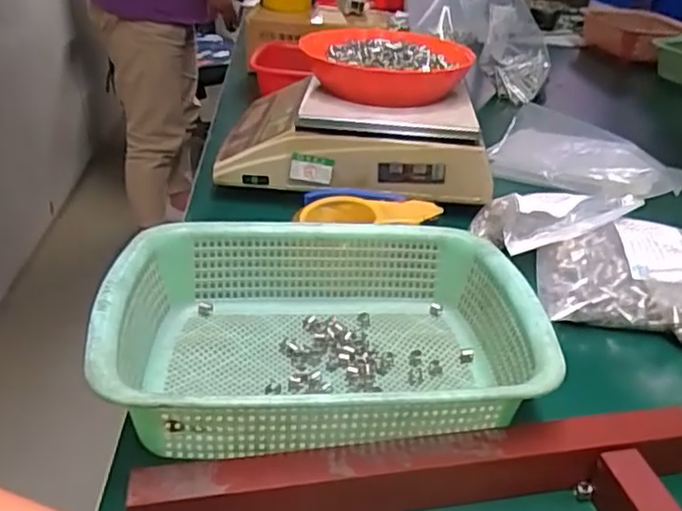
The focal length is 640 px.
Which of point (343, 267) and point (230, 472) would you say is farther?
point (343, 267)

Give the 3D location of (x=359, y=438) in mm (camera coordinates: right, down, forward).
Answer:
(12, 113, 395)

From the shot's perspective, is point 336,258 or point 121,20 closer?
point 336,258

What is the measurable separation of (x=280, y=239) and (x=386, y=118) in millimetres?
267

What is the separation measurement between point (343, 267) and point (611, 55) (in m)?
1.28

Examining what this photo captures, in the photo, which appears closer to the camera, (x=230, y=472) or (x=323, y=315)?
(x=230, y=472)

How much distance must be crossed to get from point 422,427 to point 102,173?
103.80 inches

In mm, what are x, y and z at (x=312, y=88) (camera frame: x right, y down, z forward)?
(-35, -207, 798)

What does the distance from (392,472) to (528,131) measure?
2.392 ft

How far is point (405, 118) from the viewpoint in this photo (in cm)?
74.4

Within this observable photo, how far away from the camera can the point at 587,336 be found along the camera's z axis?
1.888ft

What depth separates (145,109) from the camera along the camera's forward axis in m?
1.83

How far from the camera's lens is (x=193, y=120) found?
7.108 ft

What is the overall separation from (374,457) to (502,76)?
3.291 ft

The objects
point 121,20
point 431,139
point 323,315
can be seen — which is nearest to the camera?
point 323,315

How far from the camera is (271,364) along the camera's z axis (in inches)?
19.96

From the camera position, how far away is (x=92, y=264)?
2537 millimetres

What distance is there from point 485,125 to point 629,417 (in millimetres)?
929

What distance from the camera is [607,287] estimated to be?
58.2 cm

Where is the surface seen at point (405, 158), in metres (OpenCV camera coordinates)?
(0.074, -0.111, 0.728)

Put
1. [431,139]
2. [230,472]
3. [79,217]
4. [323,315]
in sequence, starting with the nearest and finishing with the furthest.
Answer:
[230,472] < [323,315] < [431,139] < [79,217]

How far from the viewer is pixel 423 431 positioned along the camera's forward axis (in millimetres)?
401

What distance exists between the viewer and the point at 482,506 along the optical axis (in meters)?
0.40
